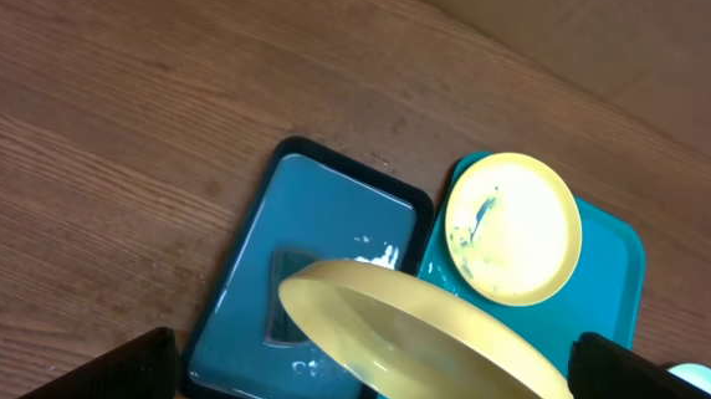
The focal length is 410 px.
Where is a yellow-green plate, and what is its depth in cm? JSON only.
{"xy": [513, 220], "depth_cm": 51.8}
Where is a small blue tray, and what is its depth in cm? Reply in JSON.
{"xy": [593, 306], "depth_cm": 52.9}
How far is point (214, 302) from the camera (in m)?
0.401
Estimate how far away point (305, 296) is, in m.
0.241
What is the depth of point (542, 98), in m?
0.585
